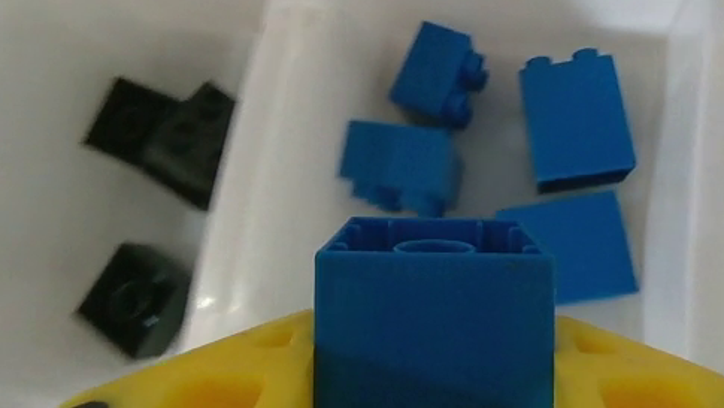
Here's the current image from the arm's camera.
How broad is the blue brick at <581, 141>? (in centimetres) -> 3.2 centimetres, roughly.
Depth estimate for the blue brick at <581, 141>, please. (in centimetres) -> Looks like 18.9 centimetres.
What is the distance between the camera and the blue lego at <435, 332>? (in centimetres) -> Its depth is about 7.4 centimetres.
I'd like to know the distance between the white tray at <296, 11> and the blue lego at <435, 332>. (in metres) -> Straight line: 0.120 metres.
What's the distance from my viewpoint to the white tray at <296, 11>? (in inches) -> Around 6.7 inches.
